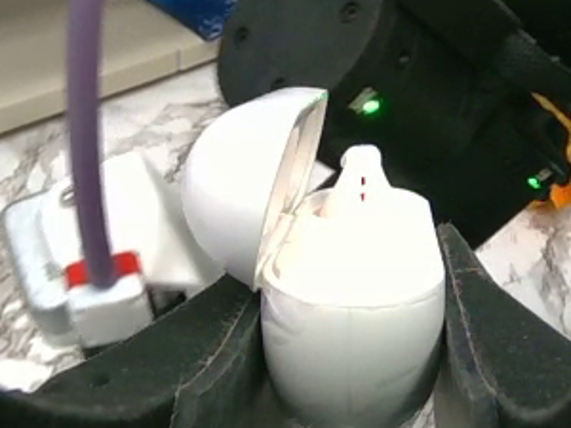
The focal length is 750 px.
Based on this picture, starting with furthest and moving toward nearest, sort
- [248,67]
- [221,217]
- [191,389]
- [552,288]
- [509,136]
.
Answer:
[552,288], [509,136], [248,67], [221,217], [191,389]

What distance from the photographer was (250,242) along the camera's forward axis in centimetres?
10.1

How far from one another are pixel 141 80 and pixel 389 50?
1.563ft

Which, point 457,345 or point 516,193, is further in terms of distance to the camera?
point 516,193

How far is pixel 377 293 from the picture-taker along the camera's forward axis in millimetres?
100

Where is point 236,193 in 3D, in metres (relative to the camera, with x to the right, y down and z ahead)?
(-0.006, -0.003, 0.103)

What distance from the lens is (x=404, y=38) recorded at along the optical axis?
0.189 metres

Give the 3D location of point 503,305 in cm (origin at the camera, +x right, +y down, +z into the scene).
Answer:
(2.9, 1.2, 9.7)

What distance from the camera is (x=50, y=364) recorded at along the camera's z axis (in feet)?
1.432

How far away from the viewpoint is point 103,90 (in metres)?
0.610

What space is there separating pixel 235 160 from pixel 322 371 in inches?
1.46

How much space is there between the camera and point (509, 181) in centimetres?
24.0

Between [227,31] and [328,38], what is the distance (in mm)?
40

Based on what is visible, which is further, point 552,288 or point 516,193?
point 552,288

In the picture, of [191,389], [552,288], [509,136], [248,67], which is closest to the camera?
[191,389]

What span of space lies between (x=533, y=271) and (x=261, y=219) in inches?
19.45

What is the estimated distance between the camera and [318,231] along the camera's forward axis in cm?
10.7

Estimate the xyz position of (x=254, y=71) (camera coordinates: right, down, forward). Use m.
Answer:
(-0.008, -0.039, 0.203)

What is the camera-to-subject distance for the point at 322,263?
0.332 ft

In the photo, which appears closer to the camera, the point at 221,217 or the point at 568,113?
the point at 221,217

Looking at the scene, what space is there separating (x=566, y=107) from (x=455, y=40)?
0.049 meters

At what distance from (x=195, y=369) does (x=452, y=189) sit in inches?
6.60

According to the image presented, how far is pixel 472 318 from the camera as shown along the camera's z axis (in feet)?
0.304
